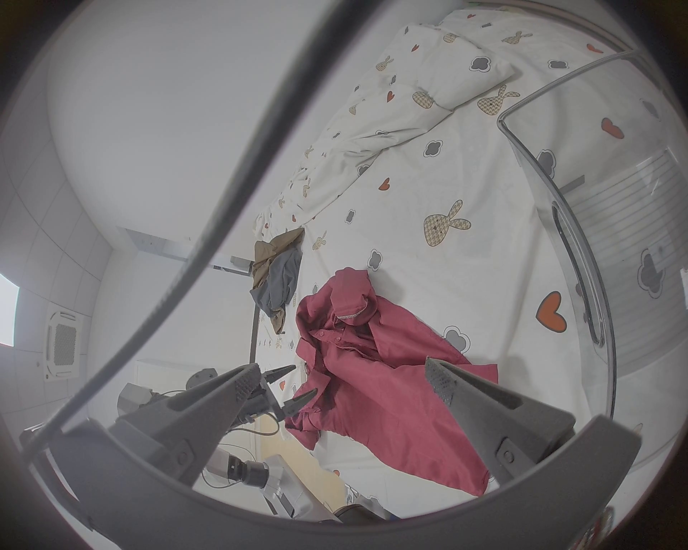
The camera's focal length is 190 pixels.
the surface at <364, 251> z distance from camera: 0.436m.
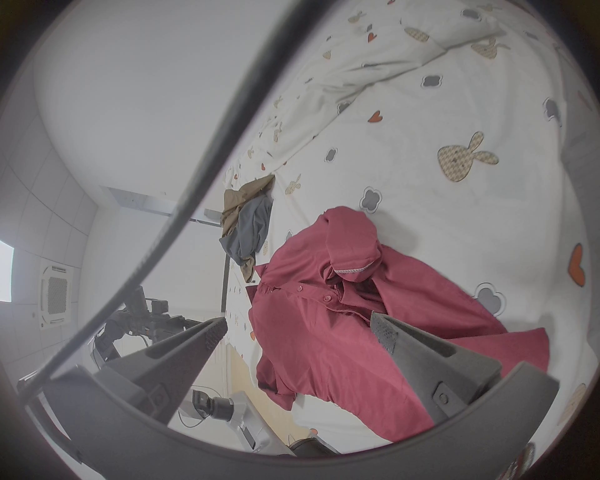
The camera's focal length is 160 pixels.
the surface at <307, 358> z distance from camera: 0.304m.
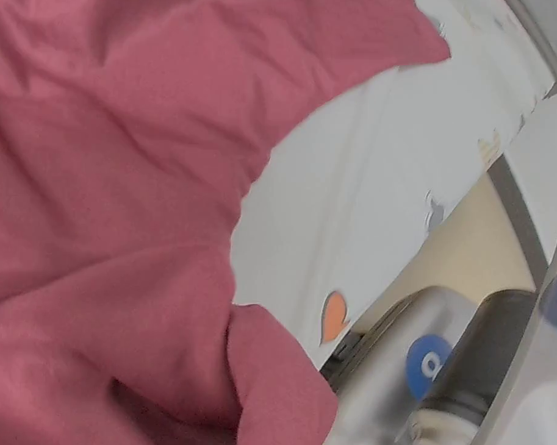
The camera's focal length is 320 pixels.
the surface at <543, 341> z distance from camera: 0.157m.
